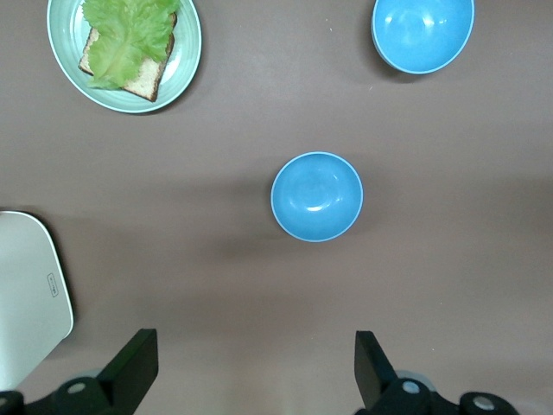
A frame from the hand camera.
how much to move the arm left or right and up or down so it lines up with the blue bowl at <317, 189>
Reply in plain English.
Depth aside, aligning with the blue bowl at <317, 189> needs a move of 7.0 centimetres right and 6.4 centimetres up.
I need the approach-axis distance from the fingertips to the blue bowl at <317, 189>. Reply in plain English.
The gripper's remaining advance to be level with the blue bowl at <317, 189> is 36.7 centimetres.
